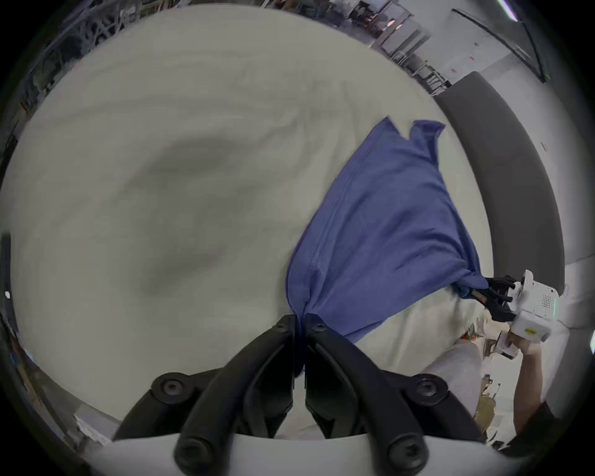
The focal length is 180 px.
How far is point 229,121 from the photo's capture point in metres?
0.152

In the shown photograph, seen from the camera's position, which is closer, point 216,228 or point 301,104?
point 216,228

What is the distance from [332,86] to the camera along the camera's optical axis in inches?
9.16

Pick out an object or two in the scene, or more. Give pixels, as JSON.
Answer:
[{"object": "shirt", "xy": [379, 232]}]

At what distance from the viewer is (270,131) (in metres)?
0.167

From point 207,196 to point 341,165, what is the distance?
15.3 centimetres

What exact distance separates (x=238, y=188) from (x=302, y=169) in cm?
7.2

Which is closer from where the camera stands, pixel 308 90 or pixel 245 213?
pixel 245 213

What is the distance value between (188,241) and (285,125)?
0.160m

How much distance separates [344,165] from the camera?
7.85 inches

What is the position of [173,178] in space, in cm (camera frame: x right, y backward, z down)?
(-10.8, -12.3, -5.2)

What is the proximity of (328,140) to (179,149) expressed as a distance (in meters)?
0.170

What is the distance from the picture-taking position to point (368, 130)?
0.757 feet

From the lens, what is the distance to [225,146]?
5.72 inches

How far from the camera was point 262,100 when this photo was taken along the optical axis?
16.5 cm

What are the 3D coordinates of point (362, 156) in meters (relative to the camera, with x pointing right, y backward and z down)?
(0.087, -0.210, -0.110)

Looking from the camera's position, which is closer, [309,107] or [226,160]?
[226,160]

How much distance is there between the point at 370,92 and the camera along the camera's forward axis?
0.915 ft
